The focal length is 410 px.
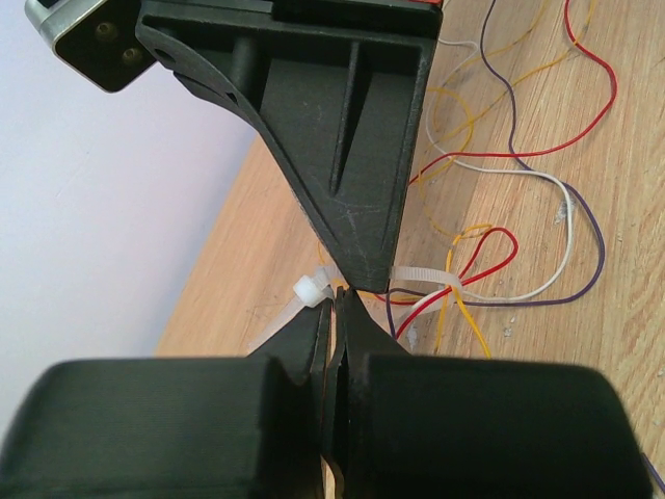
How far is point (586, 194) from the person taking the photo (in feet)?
0.717

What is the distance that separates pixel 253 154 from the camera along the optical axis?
65.2 cm

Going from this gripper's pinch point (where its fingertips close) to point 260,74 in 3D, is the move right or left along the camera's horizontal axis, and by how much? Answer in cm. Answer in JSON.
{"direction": "left", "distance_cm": 1.9}

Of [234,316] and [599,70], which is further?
[234,316]

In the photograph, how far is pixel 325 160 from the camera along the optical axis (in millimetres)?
139

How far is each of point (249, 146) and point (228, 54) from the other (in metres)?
0.620

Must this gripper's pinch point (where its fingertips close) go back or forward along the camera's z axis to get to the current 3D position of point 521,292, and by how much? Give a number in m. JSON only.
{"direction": "forward", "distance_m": 0.072}

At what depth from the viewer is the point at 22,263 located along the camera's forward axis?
52.8 centimetres

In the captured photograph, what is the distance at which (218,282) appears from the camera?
20.70 inches

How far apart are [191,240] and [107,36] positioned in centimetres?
53.0

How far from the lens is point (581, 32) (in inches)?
10.68

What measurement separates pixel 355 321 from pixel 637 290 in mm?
152

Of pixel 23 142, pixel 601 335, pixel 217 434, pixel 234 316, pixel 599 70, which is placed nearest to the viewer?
pixel 217 434

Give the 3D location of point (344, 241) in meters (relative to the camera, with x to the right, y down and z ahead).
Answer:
(0.004, -0.003, 0.137)

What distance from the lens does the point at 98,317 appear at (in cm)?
58.3

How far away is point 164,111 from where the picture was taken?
64.6 cm

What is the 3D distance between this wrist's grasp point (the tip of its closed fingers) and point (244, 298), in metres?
0.322

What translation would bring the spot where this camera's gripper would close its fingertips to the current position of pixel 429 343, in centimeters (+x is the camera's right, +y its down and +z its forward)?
(6.6, 3.9, 10.1)

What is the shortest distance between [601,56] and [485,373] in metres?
0.298

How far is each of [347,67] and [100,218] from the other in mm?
563

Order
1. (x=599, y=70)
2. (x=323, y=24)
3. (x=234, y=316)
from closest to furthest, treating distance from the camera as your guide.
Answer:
(x=323, y=24), (x=599, y=70), (x=234, y=316)

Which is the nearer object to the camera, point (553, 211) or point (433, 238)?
point (553, 211)

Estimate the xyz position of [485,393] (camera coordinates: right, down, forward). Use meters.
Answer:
(0.012, 0.011, 0.032)

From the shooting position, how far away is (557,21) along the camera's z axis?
293 millimetres

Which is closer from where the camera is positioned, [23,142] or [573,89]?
[573,89]

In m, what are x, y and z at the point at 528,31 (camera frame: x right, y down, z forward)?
(0.151, -0.169, 0.310)

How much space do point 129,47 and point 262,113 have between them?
0.084 meters
